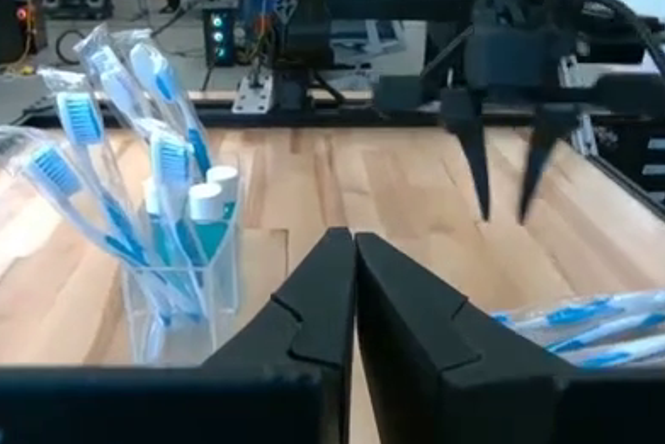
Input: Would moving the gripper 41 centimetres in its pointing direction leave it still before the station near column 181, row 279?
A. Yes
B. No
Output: B. No
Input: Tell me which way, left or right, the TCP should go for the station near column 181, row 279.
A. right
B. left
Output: B. left
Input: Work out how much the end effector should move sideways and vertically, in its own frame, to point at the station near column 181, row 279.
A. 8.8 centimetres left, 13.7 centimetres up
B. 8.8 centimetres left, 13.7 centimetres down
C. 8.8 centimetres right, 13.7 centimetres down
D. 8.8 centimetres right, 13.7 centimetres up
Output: B. 8.8 centimetres left, 13.7 centimetres down
